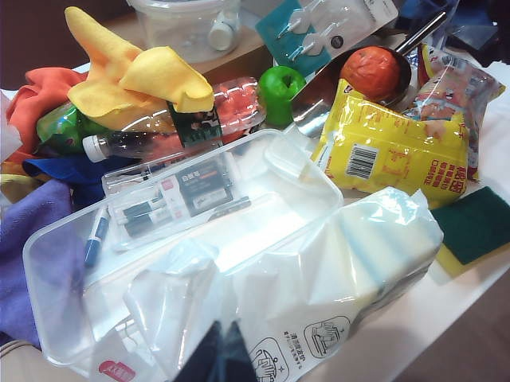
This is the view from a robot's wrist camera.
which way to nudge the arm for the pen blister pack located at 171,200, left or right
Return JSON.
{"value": "left"}
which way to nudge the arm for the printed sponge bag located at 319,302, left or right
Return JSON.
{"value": "right"}
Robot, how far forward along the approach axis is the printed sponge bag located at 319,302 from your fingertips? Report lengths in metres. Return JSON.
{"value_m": 0.139}
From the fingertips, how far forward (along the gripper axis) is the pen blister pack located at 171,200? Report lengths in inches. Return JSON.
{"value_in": 13.0}
